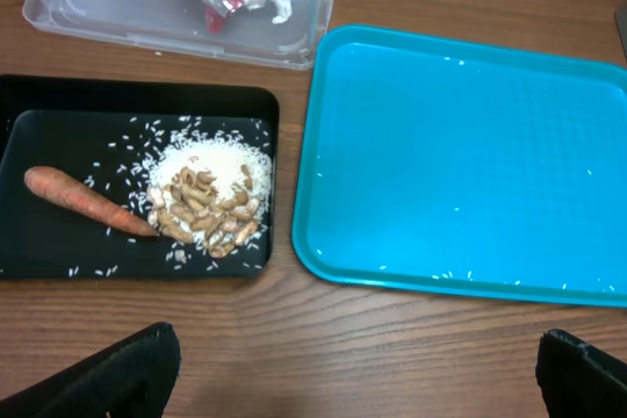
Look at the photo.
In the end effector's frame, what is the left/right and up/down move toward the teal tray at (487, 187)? Right 13.6 cm, down 8.3 cm
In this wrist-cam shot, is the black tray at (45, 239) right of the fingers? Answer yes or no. No
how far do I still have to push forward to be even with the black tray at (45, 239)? 21.2 cm
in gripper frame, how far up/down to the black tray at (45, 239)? Down 9.6 cm
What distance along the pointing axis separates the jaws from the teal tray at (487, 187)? 30.3 cm
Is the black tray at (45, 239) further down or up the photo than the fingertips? Up
